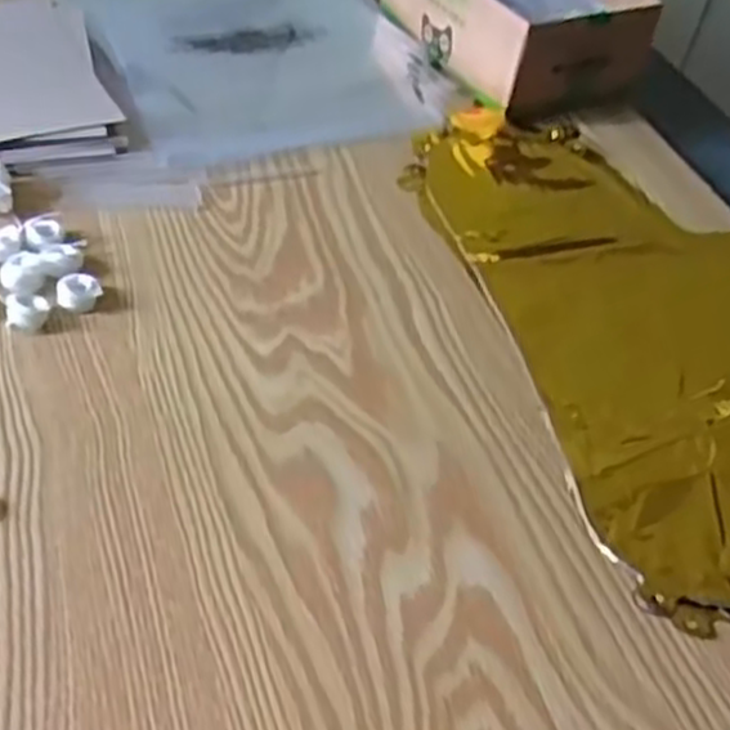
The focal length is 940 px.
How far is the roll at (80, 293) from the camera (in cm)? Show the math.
Opposite edges: (55, 293), (104, 293)
Real size: about 2.5 cm
Size in pixels = 104 - 55 = 49 px
Distance = focal length * real size / size in pixels = 940 * 2.5 / 49 = 48.0 cm
